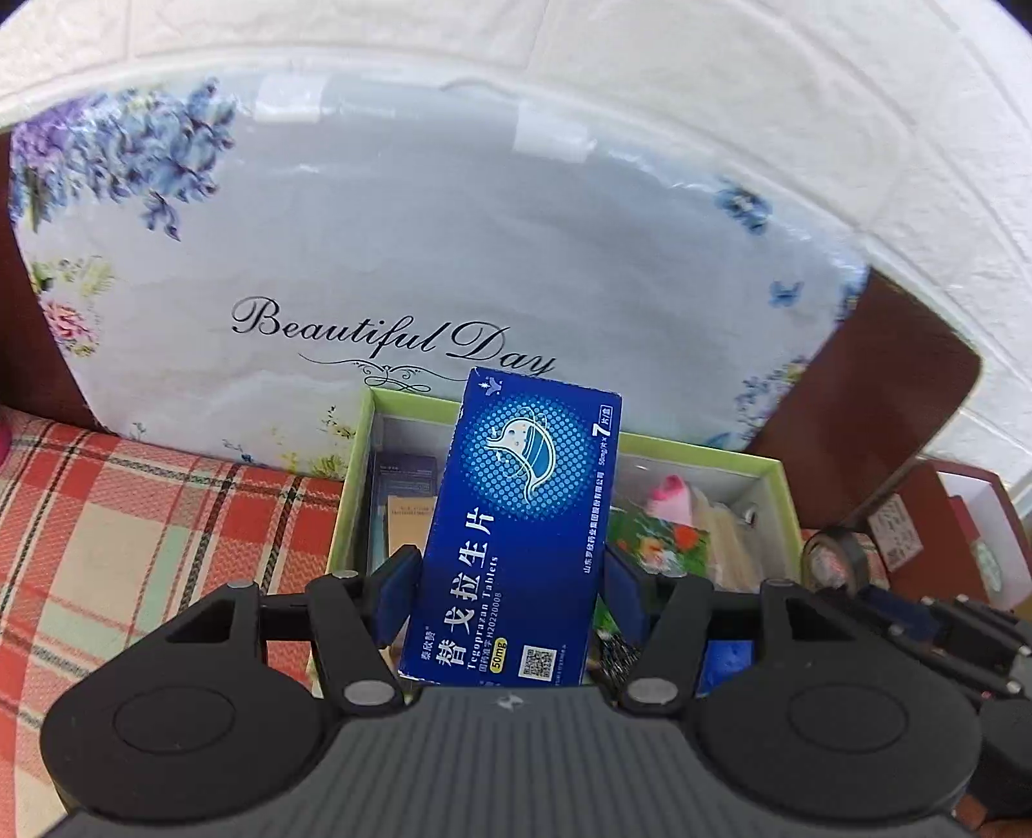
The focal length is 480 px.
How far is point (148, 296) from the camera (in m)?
0.197
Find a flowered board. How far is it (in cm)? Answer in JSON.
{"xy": [420, 245], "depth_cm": 19.5}
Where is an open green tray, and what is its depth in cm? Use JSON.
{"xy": [784, 497], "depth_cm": 28.7}
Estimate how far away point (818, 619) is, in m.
0.075
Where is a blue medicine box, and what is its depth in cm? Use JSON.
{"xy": [516, 529], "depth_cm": 14.1}
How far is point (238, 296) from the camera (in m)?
0.207
